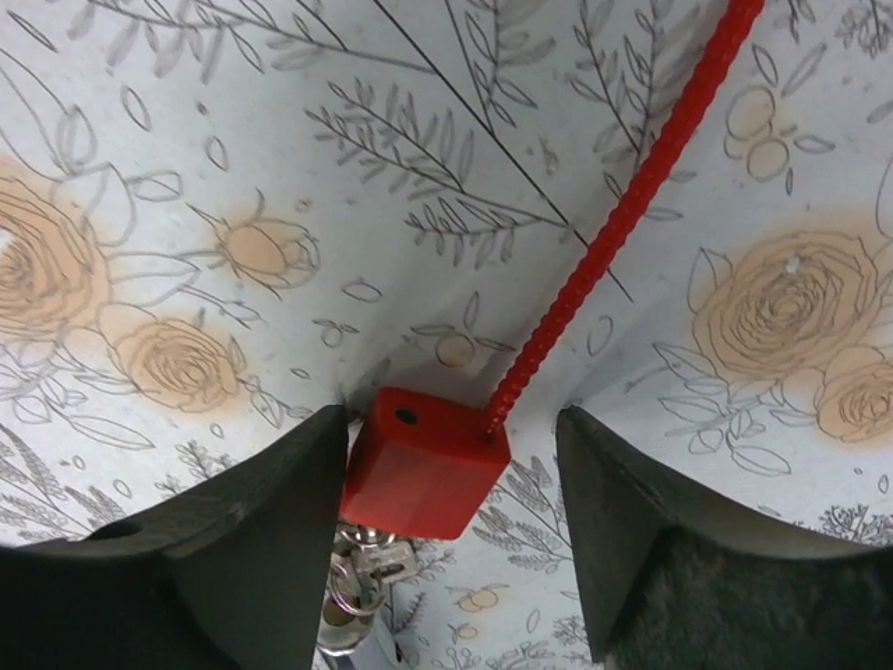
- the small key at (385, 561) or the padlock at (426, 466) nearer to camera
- The padlock is nearer.
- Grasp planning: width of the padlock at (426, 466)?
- Approximately 34 millimeters.
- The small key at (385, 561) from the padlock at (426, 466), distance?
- It comes to 58 millimeters.
